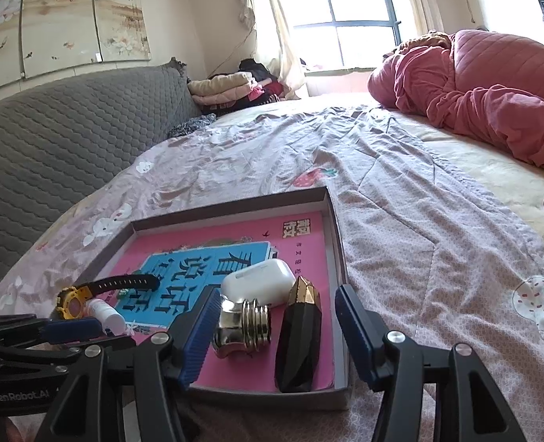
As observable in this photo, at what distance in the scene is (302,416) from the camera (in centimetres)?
10.6

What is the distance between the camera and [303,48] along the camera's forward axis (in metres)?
2.70

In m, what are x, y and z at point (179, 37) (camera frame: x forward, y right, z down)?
(1.849, -0.968, -1.903)

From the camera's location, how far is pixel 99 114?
2.737 feet

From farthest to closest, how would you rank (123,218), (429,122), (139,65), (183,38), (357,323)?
(183,38) > (139,65) > (429,122) > (123,218) > (357,323)

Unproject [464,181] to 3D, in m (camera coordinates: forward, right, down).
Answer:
(0.275, 0.286, -0.061)

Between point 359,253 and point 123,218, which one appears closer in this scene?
point 359,253

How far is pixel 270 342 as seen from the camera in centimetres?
15.1

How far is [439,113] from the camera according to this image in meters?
0.50

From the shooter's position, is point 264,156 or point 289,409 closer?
point 289,409

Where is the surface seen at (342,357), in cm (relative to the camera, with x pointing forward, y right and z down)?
(12.4, 4.1, 8.1)

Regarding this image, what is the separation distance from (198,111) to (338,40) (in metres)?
2.35

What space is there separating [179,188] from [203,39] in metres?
2.73

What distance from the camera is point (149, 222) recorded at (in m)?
0.33

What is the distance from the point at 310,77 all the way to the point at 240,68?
79.8cm

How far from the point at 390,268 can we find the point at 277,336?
11.0 centimetres

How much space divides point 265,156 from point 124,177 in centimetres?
45.7

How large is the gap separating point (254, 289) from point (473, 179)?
1.189ft

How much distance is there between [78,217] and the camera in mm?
509

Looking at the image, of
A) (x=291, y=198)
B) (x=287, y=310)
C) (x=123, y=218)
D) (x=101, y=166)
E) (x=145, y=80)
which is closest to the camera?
(x=287, y=310)

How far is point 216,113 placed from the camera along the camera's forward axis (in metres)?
1.76

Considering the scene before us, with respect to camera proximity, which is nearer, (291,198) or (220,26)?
(291,198)

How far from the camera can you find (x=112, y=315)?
0.17 metres
